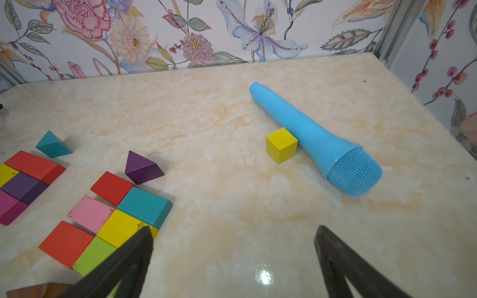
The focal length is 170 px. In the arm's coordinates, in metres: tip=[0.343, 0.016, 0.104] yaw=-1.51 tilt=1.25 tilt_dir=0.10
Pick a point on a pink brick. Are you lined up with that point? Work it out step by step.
Pink brick: at (90, 213)
Where the gripper would land if it went straight down: (246, 271)
Offset right in the picture ≈ -0.192 m
Offset up in the picture ≈ 0.057 m
Picture right, in the arm's axes = (cos(yaw), sin(yaw)) = (cos(-1.51), sin(-1.51)) = (0.061, -0.998)
Picture up, in the arm's axes = (-sin(yaw), cos(yaw)) = (0.998, 0.061)
Move = offset right * picture right + offset up * picture up = -0.192 * (0.061, -0.998) + 0.057 * (0.998, 0.061) = (0.045, 0.195) m
Goal = tip + move = (0.343, 0.016) + (0.045, 0.195) = (0.388, 0.211) m
Length of the move = sqrt(0.045^2 + 0.195^2) = 0.200 m
Lined up (within 0.02 m)? 0.200 >= 0.02, so no
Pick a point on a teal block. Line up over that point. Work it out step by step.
Teal block: at (141, 204)
Where the gripper would land if it went straight down: (246, 271)
Offset right in the picture ≈ -0.125 m
Offset up in the picture ≈ 0.064 m
Picture right, in the arm's axes = (cos(yaw), sin(yaw)) = (cos(-1.51), sin(-1.51)) = (0.061, -0.998)
Picture up, in the arm's axes = (-sin(yaw), cos(yaw)) = (0.998, 0.061)
Move = offset right * picture right + offset up * picture up = -0.125 * (0.061, -0.998) + 0.064 * (0.998, 0.061) = (0.056, 0.129) m
Goal = tip + move = (0.343, 0.016) + (0.056, 0.129) = (0.399, 0.145) m
Length of the move = sqrt(0.056^2 + 0.129^2) = 0.141 m
Lined up before the move (within 0.02 m)? 0.141 >= 0.02, so no
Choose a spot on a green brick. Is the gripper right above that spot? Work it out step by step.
Green brick: at (100, 249)
Where the gripper would land if it went straight down: (246, 271)
Offset right in the picture ≈ -0.155 m
Offset up in the picture ≈ 0.018 m
Picture right, in the arm's axes = (cos(yaw), sin(yaw)) = (cos(-1.51), sin(-1.51)) = (0.061, -0.998)
Picture up, in the arm's axes = (-sin(yaw), cos(yaw)) = (0.998, 0.061)
Move = offset right * picture right + offset up * picture up = -0.155 * (0.061, -0.998) + 0.018 * (0.998, 0.061) = (0.009, 0.156) m
Goal = tip + move = (0.343, 0.016) + (0.009, 0.156) = (0.352, 0.172) m
Length of the move = sqrt(0.009^2 + 0.156^2) = 0.156 m
Lined up (within 0.02 m)? 0.156 >= 0.02, so no
